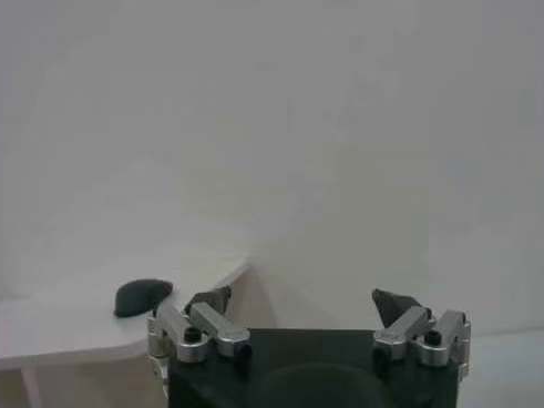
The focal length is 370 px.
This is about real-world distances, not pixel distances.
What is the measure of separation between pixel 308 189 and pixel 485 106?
32.4 centimetres

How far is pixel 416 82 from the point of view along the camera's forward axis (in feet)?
1.96

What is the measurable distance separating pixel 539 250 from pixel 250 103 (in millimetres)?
558

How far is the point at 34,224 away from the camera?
0.83m

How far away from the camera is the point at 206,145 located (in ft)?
2.32

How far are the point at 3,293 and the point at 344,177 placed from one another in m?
0.84

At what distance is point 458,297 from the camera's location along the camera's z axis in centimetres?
62.9

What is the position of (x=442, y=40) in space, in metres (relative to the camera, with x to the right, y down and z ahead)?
(0.277, -0.265, 0.576)

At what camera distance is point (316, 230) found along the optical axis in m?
0.68

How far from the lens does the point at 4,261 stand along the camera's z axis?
870mm

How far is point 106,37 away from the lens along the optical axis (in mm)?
715

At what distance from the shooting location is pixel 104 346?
431 mm

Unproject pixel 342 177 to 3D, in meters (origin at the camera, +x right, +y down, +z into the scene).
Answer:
(0.128, -0.047, 0.651)

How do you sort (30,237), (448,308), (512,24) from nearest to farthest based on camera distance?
(512,24) < (448,308) < (30,237)

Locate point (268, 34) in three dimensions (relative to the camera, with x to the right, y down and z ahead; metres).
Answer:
(-0.005, -0.298, 0.643)

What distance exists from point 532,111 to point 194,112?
0.58 metres

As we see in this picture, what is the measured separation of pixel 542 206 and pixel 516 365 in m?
0.26

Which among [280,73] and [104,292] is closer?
[280,73]

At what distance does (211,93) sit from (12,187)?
51.2cm

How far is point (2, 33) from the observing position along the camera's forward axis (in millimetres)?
765

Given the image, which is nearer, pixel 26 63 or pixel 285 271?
pixel 285 271

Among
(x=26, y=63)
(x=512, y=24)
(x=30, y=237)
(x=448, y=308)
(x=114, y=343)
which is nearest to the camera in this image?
(x=114, y=343)

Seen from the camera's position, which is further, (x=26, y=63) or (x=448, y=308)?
(x=26, y=63)
